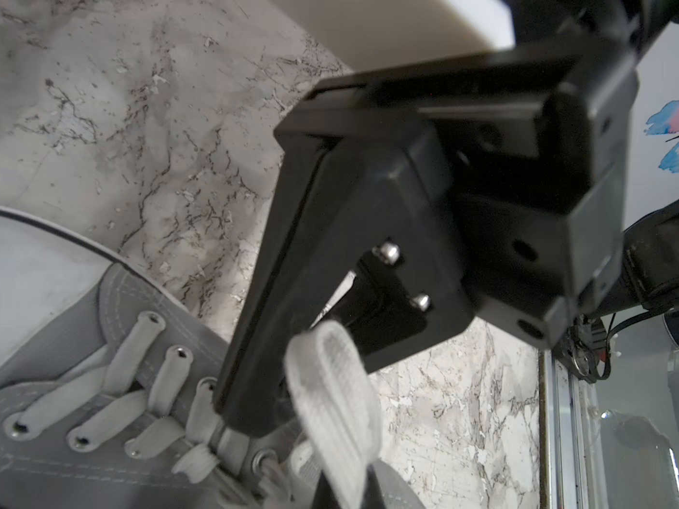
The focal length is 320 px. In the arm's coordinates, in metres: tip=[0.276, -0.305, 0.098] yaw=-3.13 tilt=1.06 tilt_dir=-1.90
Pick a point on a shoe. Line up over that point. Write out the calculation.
Shoe: pixel (55, 436)
Spot straight below the gripper: (255, 479)
Offset right in the image: about -0.078 m
Offset up in the image: about 0.012 m
Image right, in the arm's axes = (cos(yaw), sin(yaw)) = (cos(-3.13), sin(-3.13)) = (-1.000, -0.012)
Image up, in the arm's axes = (-sin(yaw), cos(yaw)) = (0.012, -1.000)
Move = offset right * image right + offset up * image up = -0.078 * (-1.000, -0.012) + 0.012 * (0.012, -1.000) = (0.078, -0.011) m
Target = tip + move = (0.276, -0.305) + (0.078, -0.011) = (0.354, -0.316) m
Length of the move = sqrt(0.078^2 + (-0.011)^2) = 0.079 m
Already lined up (within 0.02 m)? 0.079 >= 0.02, so no
